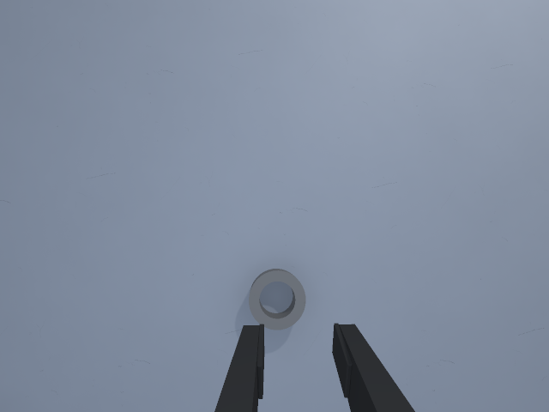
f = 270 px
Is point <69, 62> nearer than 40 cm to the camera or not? yes
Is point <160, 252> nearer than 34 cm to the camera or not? yes
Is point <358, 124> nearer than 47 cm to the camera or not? yes
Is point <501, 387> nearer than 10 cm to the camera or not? no
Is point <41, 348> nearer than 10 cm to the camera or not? no
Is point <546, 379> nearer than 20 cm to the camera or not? no
